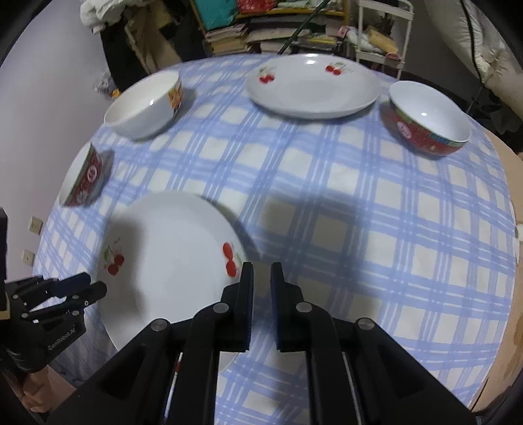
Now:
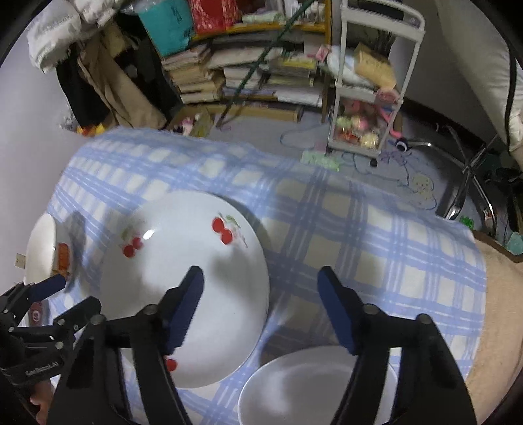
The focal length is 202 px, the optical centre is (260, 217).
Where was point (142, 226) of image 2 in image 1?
[272, 70]
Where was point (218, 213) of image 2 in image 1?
[328, 64]
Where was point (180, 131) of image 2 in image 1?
hidden
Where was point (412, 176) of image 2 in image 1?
hidden
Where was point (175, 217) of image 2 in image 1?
[297, 68]
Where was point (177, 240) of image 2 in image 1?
[302, 76]
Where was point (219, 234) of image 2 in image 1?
[330, 73]
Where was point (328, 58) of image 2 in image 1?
[348, 33]
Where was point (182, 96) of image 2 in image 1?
hidden
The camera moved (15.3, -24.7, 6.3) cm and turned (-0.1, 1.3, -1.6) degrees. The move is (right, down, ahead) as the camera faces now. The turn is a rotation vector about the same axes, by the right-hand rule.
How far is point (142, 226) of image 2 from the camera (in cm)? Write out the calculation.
Match in image 1: (272, 70)
Lens distortion: too large to triangulate
Depth by eye: about 19.9 cm
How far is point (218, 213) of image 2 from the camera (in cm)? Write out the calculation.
Match in image 1: (328, 64)
Lens distortion: too large to triangulate
Depth by eye: about 18.7 cm
